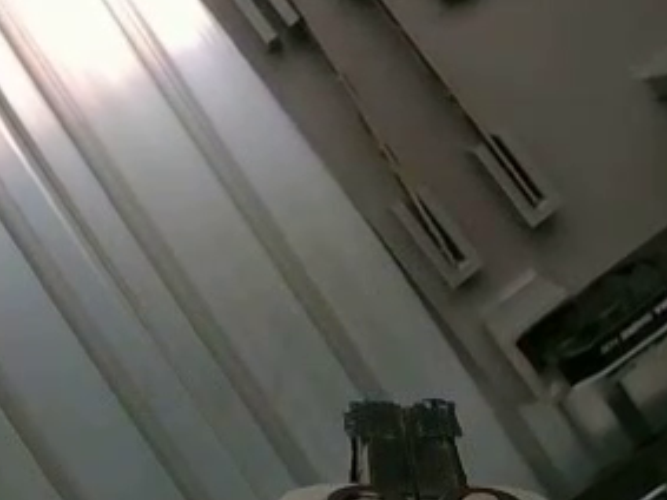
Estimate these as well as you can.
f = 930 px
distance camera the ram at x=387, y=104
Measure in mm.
approximately 349 mm
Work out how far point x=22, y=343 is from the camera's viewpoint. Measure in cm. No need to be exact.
approximately 37 cm
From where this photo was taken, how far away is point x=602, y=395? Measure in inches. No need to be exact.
approximately 15 in
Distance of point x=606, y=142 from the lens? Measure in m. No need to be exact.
approximately 0.35 m
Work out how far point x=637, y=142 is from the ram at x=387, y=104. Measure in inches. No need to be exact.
approximately 4 in
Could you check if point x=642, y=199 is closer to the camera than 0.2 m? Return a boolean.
false
